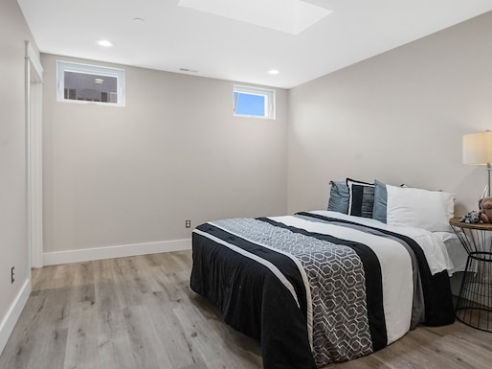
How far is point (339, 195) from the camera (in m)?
3.842
